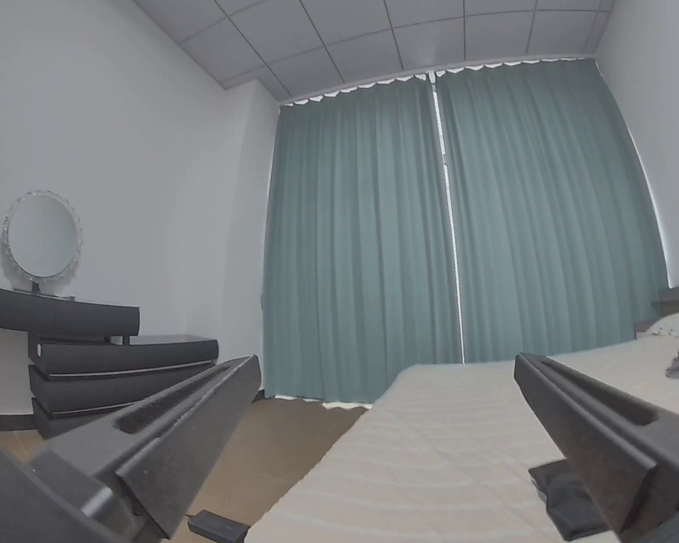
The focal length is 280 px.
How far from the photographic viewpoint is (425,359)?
6.290ft

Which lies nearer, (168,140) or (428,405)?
(428,405)

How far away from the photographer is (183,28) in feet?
5.56

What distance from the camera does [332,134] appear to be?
8.112 feet

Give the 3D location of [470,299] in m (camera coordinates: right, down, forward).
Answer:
(0.900, 0.218, 1.845)

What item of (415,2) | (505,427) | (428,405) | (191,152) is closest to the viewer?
(505,427)

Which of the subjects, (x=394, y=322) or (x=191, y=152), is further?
(x=191, y=152)

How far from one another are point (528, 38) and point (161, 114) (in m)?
3.19

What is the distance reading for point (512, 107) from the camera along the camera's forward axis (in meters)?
1.83

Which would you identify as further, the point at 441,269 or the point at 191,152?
the point at 191,152

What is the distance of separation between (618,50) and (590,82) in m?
0.41

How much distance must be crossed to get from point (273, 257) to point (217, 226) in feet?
1.81

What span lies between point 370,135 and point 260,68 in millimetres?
1263

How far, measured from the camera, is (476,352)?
1790 millimetres

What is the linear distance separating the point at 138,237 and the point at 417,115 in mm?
2435

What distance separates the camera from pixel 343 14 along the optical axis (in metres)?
1.62

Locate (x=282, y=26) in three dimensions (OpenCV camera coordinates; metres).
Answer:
(-0.543, -1.915, 1.753)

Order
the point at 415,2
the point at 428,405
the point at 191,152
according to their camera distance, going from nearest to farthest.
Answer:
the point at 428,405, the point at 415,2, the point at 191,152

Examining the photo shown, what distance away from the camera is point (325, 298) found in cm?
227.8

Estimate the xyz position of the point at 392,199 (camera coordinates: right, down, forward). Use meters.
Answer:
(0.409, -0.565, 2.155)

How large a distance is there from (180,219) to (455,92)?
2.63 metres

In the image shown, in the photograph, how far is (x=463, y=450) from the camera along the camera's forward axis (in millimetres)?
592

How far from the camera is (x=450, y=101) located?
204.7 cm
